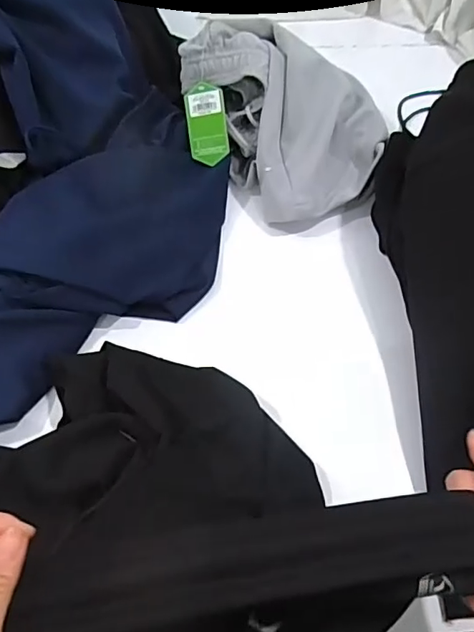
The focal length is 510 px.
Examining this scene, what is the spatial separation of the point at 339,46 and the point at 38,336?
67.4 cm

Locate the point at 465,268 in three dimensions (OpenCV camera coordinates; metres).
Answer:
(0.197, -0.041, 0.437)

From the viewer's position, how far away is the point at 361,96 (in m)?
0.673

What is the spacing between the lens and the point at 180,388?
1.573 ft

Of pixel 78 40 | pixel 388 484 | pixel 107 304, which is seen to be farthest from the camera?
pixel 78 40

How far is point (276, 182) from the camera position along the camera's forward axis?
0.604 m

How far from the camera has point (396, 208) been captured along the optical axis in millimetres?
556

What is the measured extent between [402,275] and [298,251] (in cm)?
13.4

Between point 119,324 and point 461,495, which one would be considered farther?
point 119,324

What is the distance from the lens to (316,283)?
1.940 ft

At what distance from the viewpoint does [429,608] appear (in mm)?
421

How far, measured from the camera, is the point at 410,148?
54.9 centimetres

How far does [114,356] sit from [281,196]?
0.894 feet

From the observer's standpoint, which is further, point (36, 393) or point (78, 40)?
point (78, 40)

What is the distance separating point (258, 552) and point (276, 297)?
309 mm

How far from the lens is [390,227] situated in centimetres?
56.5

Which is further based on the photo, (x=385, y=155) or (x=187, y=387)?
(x=385, y=155)

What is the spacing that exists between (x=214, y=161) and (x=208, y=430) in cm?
34.4

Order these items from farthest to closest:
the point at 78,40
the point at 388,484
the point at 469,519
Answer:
the point at 78,40 → the point at 388,484 → the point at 469,519

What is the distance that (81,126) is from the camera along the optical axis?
23.49 inches

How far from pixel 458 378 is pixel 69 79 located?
0.529m

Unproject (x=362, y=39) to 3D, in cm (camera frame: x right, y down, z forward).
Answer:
(20.7, -45.5, 83.2)

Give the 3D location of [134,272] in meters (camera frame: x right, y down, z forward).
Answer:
(-0.110, -0.046, 0.540)
